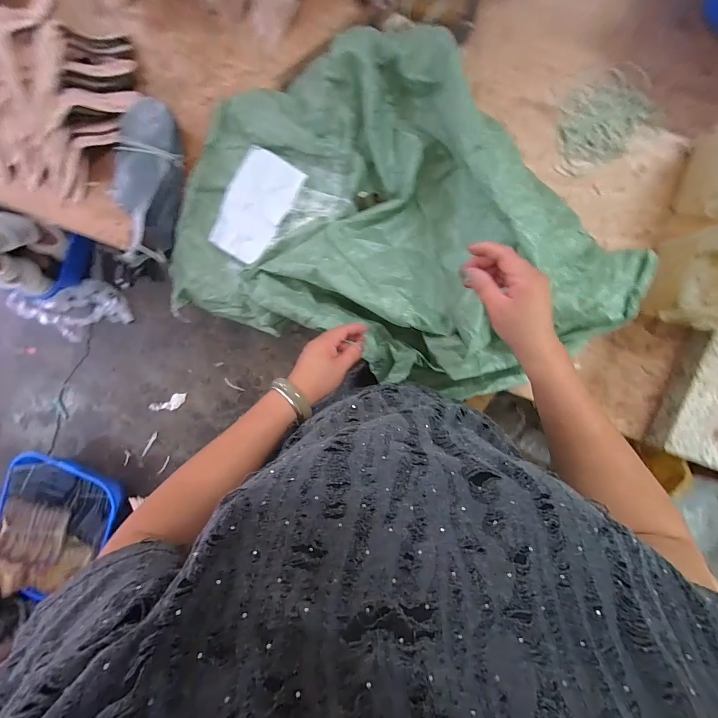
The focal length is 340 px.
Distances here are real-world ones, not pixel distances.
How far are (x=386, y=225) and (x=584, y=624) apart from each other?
0.573 metres

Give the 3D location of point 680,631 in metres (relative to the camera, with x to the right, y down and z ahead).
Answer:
(0.158, 0.134, 0.166)

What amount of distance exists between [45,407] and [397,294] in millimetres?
1893

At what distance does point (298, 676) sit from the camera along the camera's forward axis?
13.3cm

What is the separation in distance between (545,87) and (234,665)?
86.7 centimetres

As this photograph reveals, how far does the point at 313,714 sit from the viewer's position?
0.418 ft

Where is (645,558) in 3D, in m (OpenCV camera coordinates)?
(0.160, 0.112, 0.189)

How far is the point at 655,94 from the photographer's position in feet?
2.074

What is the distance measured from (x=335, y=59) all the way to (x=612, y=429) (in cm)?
66.4

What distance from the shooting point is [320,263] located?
0.554 metres

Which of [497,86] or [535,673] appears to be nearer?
[535,673]

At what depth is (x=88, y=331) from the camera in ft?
5.087

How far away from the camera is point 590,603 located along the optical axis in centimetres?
16.6

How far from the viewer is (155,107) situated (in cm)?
62.8

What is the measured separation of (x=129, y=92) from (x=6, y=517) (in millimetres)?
1652

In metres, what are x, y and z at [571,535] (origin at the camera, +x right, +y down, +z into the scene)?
(0.116, 0.096, 0.184)

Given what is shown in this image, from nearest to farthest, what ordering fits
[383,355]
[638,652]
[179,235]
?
[638,652] → [383,355] → [179,235]

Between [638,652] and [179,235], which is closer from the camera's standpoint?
[638,652]

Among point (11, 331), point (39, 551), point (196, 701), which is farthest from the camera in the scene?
point (11, 331)

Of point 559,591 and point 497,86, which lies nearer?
point 559,591

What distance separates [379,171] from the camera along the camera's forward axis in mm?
613

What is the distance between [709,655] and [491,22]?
2.889 feet

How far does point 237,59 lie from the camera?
2.225 feet
